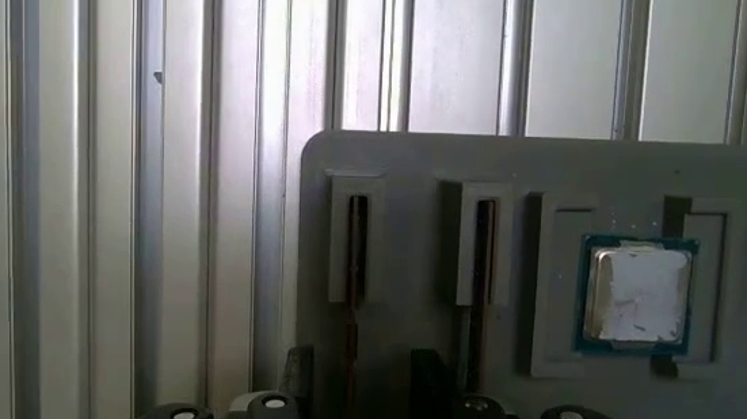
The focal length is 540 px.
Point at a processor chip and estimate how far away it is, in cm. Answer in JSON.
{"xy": [635, 293], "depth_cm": 16.2}
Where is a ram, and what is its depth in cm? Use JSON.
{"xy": [354, 251], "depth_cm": 14.8}
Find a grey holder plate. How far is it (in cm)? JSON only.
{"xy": [431, 176], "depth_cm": 16.7}
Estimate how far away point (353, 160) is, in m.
0.165
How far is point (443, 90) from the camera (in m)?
0.174
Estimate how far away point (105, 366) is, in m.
0.180
